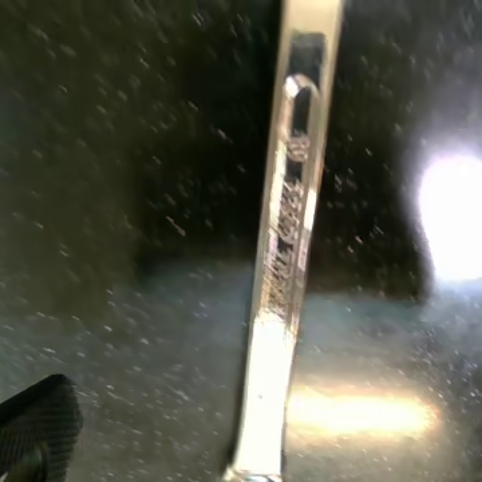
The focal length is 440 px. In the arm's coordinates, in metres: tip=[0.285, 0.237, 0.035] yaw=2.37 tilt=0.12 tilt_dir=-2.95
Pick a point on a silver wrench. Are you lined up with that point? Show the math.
Silver wrench: pixel (287, 241)
Spot straight below the gripper: (275, 342)
Gap right in the picture ~ 0.003 m
Gap up in the picture ~ 0.030 m
Picture right, in the arm's axes = (cos(yaw), sin(yaw)) = (cos(2.37), sin(2.37)) = (-0.717, 0.697)
Picture up, in the arm's axes = (-sin(yaw), cos(yaw)) = (-0.697, -0.717)
Move = gap right * picture right + gap up * picture up = 0.003 * (-0.717, 0.697) + 0.030 * (-0.697, -0.717) = (-0.023, -0.019) m
Target = tip + move = (0.285, 0.237) + (-0.023, -0.019) = (0.262, 0.218) m
Distance to move = sqrt((-0.023)**2 + (-0.019)**2) = 0.030 m
Lined up (within 0.02 m)? 0.030 >= 0.02, so no
